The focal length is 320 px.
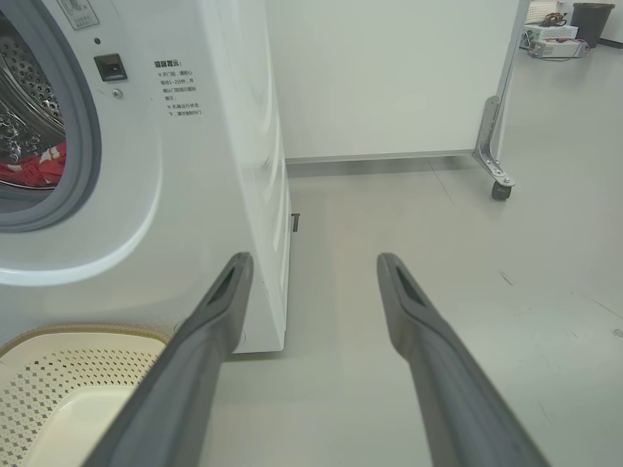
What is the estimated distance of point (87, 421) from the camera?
0.451 metres

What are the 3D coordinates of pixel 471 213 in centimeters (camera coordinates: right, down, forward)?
(41.0, -5.3, 84.0)

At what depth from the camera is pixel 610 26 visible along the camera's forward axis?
7.141 feet

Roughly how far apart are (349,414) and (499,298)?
37.2 cm

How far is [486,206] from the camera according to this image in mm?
855

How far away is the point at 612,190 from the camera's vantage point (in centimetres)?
88.6

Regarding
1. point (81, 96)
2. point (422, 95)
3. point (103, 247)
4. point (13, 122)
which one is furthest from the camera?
point (422, 95)

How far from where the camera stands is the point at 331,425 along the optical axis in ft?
1.444

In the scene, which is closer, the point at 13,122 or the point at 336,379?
the point at 336,379

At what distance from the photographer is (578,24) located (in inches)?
91.02

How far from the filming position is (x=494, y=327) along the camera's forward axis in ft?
1.842

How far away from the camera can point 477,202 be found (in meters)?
0.877

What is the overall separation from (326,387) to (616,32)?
304.6 centimetres

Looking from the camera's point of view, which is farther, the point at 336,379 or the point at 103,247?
the point at 336,379

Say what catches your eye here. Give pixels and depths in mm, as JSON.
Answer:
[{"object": "caster", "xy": [500, 190], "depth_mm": 849}, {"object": "white panel", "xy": [393, 78], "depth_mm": 821}]

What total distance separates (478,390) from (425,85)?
2.956 ft

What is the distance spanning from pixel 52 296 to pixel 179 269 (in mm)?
185

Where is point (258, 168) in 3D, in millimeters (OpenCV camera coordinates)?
(-68, -82, 411)
